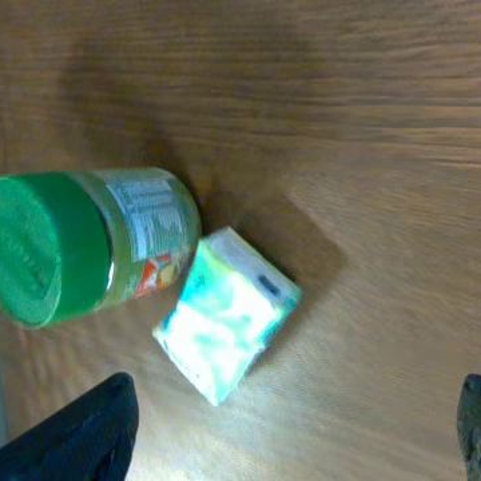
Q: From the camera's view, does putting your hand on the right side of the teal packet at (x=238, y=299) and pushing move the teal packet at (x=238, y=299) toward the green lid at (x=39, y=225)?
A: yes
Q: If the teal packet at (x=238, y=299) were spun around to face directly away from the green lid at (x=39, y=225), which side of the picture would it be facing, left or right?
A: right
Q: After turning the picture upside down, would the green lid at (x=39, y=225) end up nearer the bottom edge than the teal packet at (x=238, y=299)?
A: yes
